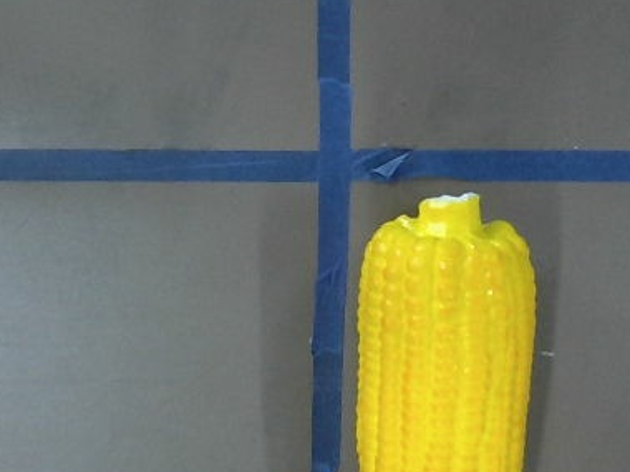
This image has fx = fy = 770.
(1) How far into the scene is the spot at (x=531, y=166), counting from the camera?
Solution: 9.7 inches
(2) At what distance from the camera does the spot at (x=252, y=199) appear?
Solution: 9.6 inches
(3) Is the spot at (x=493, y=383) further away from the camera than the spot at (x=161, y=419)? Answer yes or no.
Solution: no
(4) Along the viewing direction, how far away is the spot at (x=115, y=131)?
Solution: 9.4 inches
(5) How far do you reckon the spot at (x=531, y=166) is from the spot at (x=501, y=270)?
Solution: 2.0 inches
